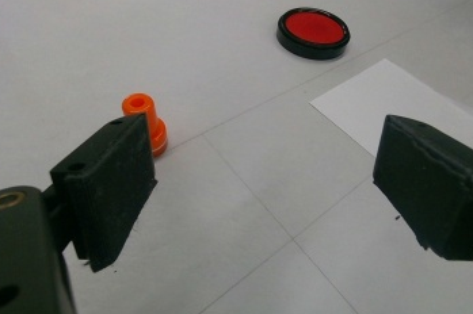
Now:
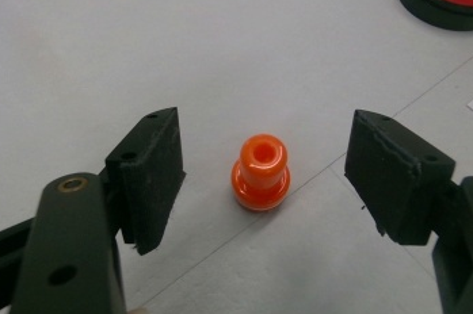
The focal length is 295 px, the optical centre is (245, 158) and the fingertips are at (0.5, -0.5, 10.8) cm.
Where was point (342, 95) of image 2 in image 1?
[222, 92]
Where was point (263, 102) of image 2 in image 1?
[163, 92]
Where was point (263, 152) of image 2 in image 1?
[138, 103]
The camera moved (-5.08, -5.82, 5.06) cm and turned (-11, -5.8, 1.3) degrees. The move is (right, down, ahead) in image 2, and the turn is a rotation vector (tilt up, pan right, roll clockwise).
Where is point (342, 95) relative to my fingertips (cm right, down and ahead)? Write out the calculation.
Match in image 1: (222, 92)
Lens distortion: small
Corrected for the turn = (222, 92) rotated by (11, 5.8, -1.3) degrees = (249, 30)
Parallax in x = 249 − 342 = -93 px
Pixels from centre = 249 − 245 = 4 px
Depth = (focal length × move right − pixels from centre × move ahead) / parallax = (295 × (-5.08) − 4 × 5.06) / (-93) = (-1498.6 − 20.24) / (-93) = -1518.84 / (-93) = 16.3 cm
Right of the camera = (x − centre x) × depth / focal length = (342 − 245) × 16.3 / 295 = 5.4 cm
Down from the camera = (y − centre y) × depth / focal length = (95 − 158) × 16.3 / 295 = -3.5 cm
Offset = (right, down, depth) − fingertips = (5.4, -3.5, 16.3) − (0.5, -0.5, 10.8) = (4.9, -3.0, 5.5) cm
If I closed now, would that point be between the fingertips? no
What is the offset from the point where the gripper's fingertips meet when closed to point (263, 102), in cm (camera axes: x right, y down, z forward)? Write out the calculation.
Match in image 1: (163, 92)
Lens distortion: small
Corrected for the turn = (163, 92) rotated by (11, 5.8, -1.3) degrees = (188, 33)
Parallax in x = 188 − 263 = -75 px
Pixels from centre = 188 − 245 = -57 px
Depth = (focal length × move right − pixels from centre × move ahead) / parallax = (295 × (-5.08) − (-57) × 5.06) / (-75) = (-1498.6 − (-288.42)) / (-75) = -1210.18 / (-75) = 16.1 cm
Right of the camera = (x − centre x) × depth / focal length = (263 − 245) × 16.1 / 295 = 1.0 cm
Down from the camera = (y − centre y) × depth / focal length = (102 − 158) × 16.1 / 295 = -3.1 cm
Offset = (right, down, depth) − fingertips = (1.0, -3.1, 16.1) − (0.5, -0.5, 10.8) = (0.5, -2.6, 5.3) cm
If I closed now, would that point be between the fingertips? no
